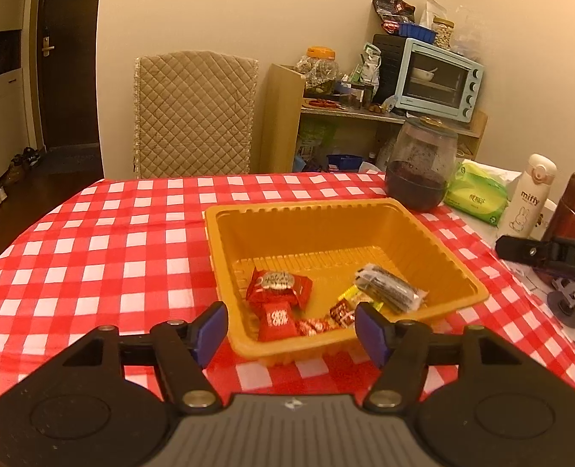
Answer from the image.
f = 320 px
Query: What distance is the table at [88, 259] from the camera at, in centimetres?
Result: I'd estimate 35.4 centimetres.
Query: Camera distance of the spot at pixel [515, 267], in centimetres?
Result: Looks like 44.7 centimetres.
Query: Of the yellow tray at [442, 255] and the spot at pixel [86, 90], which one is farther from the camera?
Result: I think the spot at pixel [86, 90].
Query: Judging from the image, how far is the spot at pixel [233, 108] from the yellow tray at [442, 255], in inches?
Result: roughly 36.6 inches
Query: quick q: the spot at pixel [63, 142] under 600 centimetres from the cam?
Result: yes
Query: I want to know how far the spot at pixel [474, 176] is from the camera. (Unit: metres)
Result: Close to 0.587 metres.
